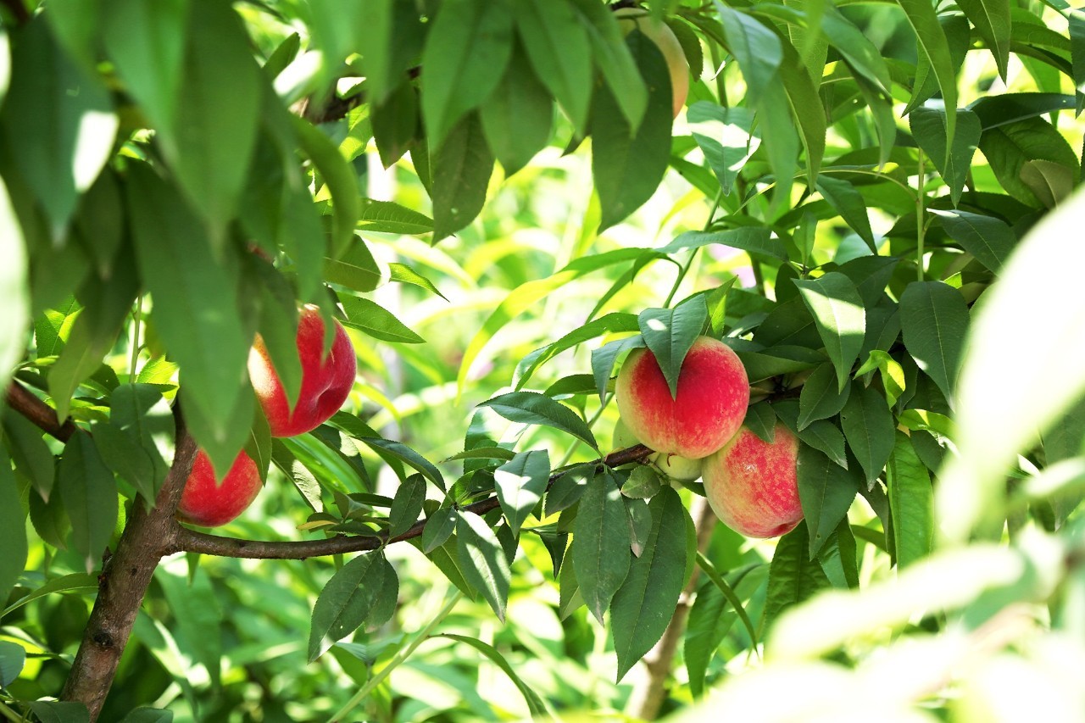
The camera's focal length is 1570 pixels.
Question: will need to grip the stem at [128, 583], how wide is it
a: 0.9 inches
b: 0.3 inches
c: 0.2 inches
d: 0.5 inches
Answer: a

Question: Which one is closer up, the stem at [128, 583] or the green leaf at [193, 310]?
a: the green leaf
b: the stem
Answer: a

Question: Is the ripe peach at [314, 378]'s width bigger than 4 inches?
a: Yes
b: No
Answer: b

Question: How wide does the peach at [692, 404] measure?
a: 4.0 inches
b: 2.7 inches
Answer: b

